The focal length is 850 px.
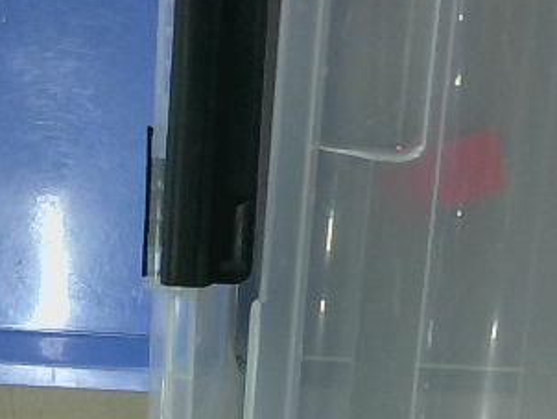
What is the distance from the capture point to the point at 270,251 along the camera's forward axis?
296 millimetres

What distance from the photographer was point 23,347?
1.502 feet

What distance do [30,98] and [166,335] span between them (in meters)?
0.208

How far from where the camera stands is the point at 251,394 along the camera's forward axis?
29.5 cm

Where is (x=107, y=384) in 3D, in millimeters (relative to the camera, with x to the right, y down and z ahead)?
(-91, 94, 452)

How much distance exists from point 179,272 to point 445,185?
99 mm

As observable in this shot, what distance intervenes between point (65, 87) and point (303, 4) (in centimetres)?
20.7

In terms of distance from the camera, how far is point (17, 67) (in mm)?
454

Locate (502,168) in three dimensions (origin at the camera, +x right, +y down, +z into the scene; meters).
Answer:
(0.080, -0.014, 0.309)

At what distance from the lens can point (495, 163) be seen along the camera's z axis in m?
0.308

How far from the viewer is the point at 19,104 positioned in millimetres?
456

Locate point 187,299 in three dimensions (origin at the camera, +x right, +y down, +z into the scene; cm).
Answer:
(-3.2, 3.2, 29.6)

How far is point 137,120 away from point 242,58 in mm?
175

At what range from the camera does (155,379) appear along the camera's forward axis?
1.002 ft

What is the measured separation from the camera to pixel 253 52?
0.974 feet

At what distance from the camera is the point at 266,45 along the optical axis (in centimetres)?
30.1
